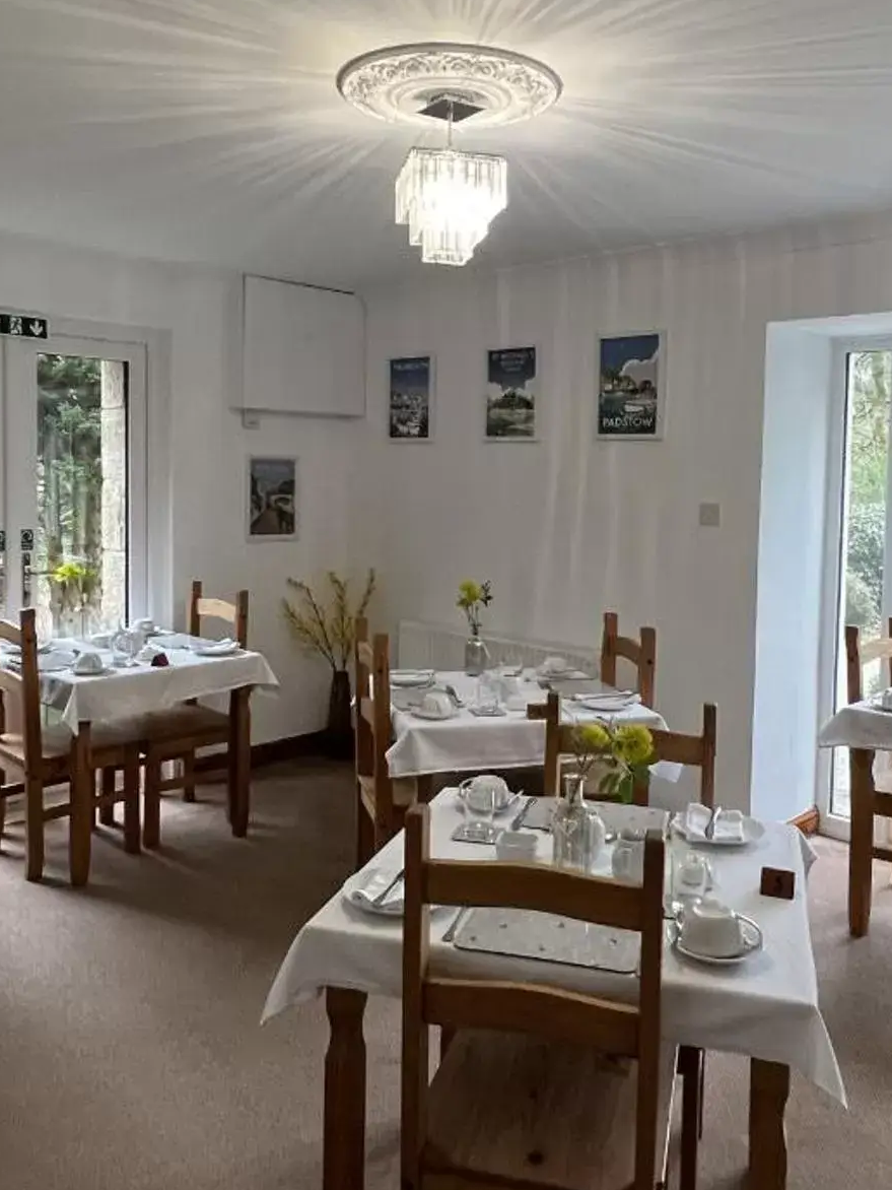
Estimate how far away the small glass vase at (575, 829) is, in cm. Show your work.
Edge pixels: (578, 774), (578, 871)
Real span ≈ 19.2 cm
Span in pixels = 871 - 774 = 97 px
Focal length ≈ 1100 px
Depth = focal length × real span / span in pixels = 1100 × 19.2 / 97 = 217.7 cm
